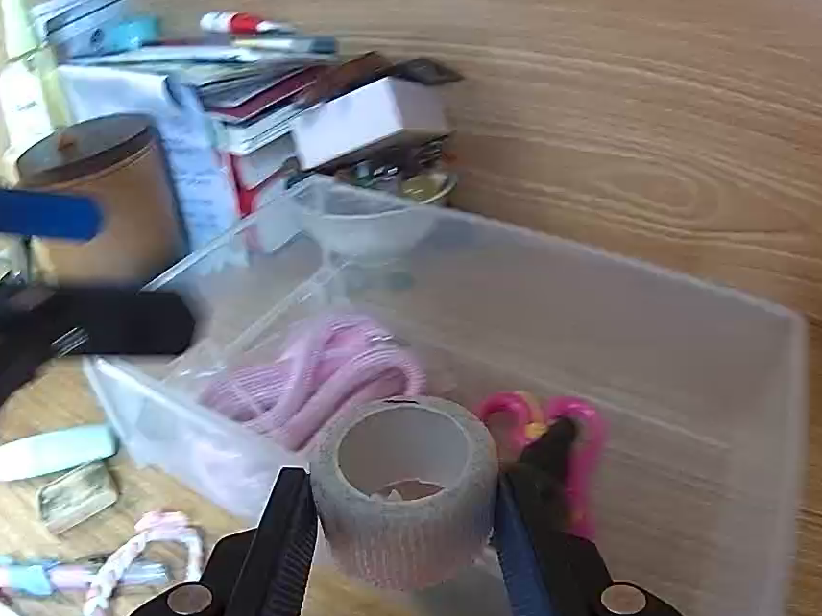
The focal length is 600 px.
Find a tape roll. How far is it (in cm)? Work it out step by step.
Location: (402, 474)
Edge pixels: (399, 399), (411, 589)
Size in pixels = √((411 - 399)² + (589 - 399)²) = 190 px
Real size ≈ 4.1 cm
Depth = focal length · real size / size in pixels = 600 · 4.1 / 190 = 12.9 cm
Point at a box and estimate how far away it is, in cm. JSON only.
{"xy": [690, 369], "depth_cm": 25.0}
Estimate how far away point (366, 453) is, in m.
0.13
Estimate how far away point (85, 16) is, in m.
0.38
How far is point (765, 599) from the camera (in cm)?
12.3
